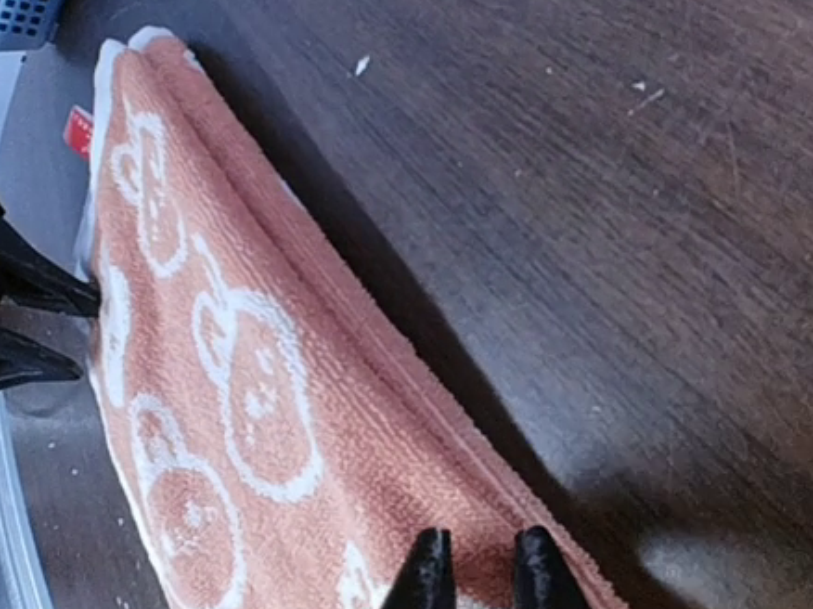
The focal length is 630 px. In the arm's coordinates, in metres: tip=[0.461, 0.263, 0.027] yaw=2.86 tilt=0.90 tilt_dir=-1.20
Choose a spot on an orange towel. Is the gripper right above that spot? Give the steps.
Orange towel: at (286, 442)
Going straight down, the gripper lands at: (488, 553)
Error right in the picture ≈ -0.050 m
Error up in the picture ≈ 0.016 m
Picture right, in the arm's axes = (cos(yaw), sin(yaw)) = (cos(2.86), sin(2.86)) = (-0.961, 0.278)
Picture up, in the arm's axes = (-sin(yaw), cos(yaw)) = (-0.278, -0.961)
Move = error right · picture right + error up · picture up = -0.050 · (-0.961, 0.278) + 0.016 · (-0.278, -0.961) = (0.044, -0.029) m
New position = tip + move = (0.461, 0.263) + (0.044, -0.029) = (0.505, 0.234) m
Length of the move = √(0.044² + (-0.029)²) = 0.053 m
Lined up (within 0.02 m)? 0.053 ≥ 0.02, so no
